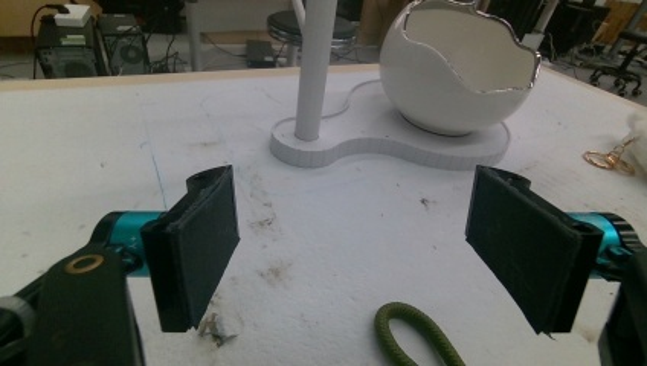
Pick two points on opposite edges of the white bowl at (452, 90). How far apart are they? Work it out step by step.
Physical span ≈ 12.5 cm
Edge pixels: (387, 32), (517, 106)
Span in the image = √((517 − 387)² + (106 − 32)²) = 150 px
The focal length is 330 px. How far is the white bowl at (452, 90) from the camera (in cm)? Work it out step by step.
Distance = focal length × physical span ÷ span in the image = 330 × 12.5 ÷ 150 = 27.5 cm
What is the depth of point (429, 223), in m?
0.228
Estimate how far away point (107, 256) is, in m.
0.064
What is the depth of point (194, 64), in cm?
164.4
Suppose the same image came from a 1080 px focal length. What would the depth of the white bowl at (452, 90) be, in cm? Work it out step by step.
Distance = focal length × physical span ÷ span in the image = 1080 × 12.5 ÷ 150 = 90.0 cm
